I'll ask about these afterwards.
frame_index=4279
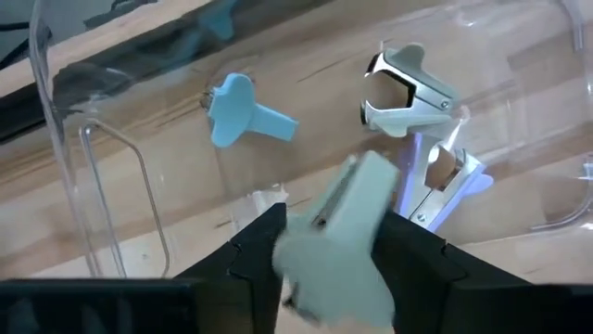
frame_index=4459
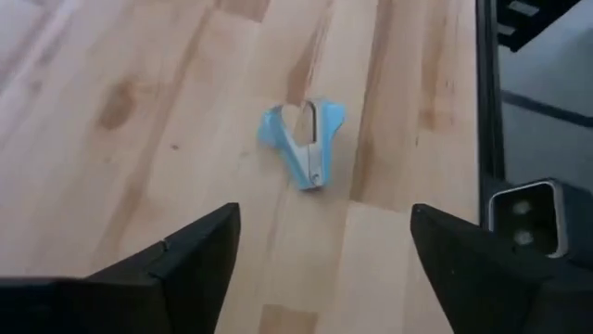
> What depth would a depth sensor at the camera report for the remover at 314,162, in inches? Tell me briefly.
The remover at 314,162 sits about 7.2 inches away.
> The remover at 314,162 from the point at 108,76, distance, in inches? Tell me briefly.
About 5.7 inches apart.
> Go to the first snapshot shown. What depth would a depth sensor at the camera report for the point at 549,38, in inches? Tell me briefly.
Estimated at 6.9 inches.
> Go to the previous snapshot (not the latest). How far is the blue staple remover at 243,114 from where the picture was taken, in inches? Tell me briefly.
6.0 inches from the camera.
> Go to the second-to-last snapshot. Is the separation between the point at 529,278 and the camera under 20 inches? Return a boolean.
True
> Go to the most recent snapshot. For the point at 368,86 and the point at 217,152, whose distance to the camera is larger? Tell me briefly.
The point at 368,86 is the more distant one.
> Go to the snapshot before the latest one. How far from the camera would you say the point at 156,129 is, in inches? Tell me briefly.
Maybe 7.9 inches.
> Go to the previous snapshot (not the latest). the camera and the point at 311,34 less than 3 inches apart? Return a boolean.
False
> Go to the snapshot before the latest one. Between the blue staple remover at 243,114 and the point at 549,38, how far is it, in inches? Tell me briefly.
It's about 7.3 inches.
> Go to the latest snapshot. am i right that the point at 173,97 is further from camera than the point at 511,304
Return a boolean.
True
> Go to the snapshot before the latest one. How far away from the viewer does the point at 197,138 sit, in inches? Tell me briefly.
Close to 7.9 inches.
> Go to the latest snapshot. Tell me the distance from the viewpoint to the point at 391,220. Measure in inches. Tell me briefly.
The camera is 7.6 inches from the point at 391,220.
